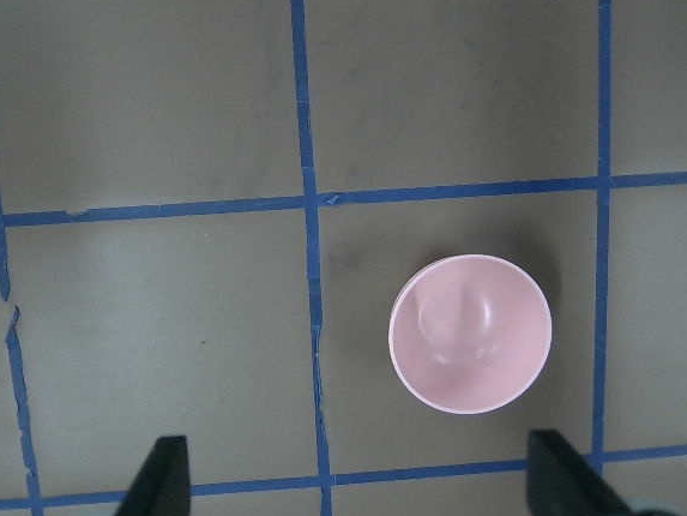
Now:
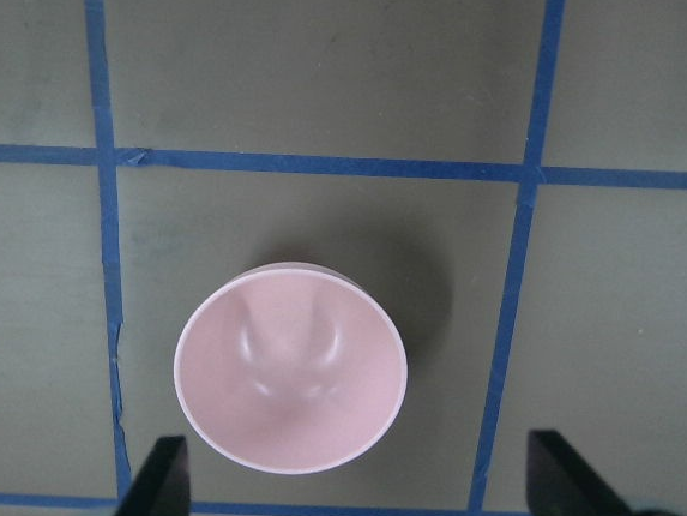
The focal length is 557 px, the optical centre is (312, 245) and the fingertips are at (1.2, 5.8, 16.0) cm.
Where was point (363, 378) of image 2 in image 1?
[512, 340]
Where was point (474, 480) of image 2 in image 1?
[594, 426]
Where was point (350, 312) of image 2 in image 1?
[500, 287]
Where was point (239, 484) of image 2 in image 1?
[416, 448]
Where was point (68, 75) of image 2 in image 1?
[285, 147]
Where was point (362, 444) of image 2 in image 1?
[521, 386]
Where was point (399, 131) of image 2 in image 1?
[512, 162]
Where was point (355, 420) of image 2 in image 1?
[512, 371]
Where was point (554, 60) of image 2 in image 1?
[609, 105]
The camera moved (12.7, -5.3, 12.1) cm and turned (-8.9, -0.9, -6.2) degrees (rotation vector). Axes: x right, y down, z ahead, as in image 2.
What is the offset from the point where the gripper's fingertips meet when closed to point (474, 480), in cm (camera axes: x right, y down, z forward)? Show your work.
Same point in image 1: (594, 426)
Lens distortion: small
With the camera's turn undone = (594, 426) rotated by (8.9, 0.9, 6.2) degrees = (577, 364)
Shift in y = 364 - 480 = -116 px
Pixels from centre = 364 - 245 = 119 px
Depth = (focal length * move down - pixels from centre * move ahead) / shift = (557 * (-5.3) - 119 * 12.1) / (-116) = (-2952.1 - 1439.9) / (-116) = -4392 / (-116) = 37.9 cm
Right of the camera = (x - centre x) * depth / focal length = (474 - 312) * 37.9 / 557 = 11.0 cm
Down from the camera = (y - centre y) * depth / focal length = (480 - 245) * 37.9 / 557 = 16.0 cm
Offset = (right, down, depth) - fingertips = (11.0, 16.0, 37.9) - (1.2, 5.8, 16.0) = (9.8, 10.2, 21.9) cm
Between the fingers? no
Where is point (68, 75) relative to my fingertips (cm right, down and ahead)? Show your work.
Same point in image 1: (285, 147)
Lens distortion: small
With the camera's turn undone = (285, 147) rotated by (8.9, 0.9, 6.2) degrees = (309, 53)
Shift in x = 309 - 68 = 241 px
Pixels from centre = 309 - 312 = -3 px
Depth = (focal length * move right - pixels from centre * move ahead) / shift = (557 * 12.7 - (-3) * 12.1) / 241 = (7073.9 - (-36.3)) / 241 = 7110.2 / 241 = 29.5 cm
Right of the camera = (x - centre x) * depth / focal length = (68 - 312) * 29.5 / 557 = -12.9 cm
Down from the camera = (y - centre y) * depth / focal length = (75 - 245) * 29.5 / 557 = -9.0 cm
Offset = (right, down, depth) - fingertips = (-12.9, -9.0, 29.5) - (1.2, 5.8, 16.0) = (-14.1, -14.8, 13.5) cm
Between the fingers? no
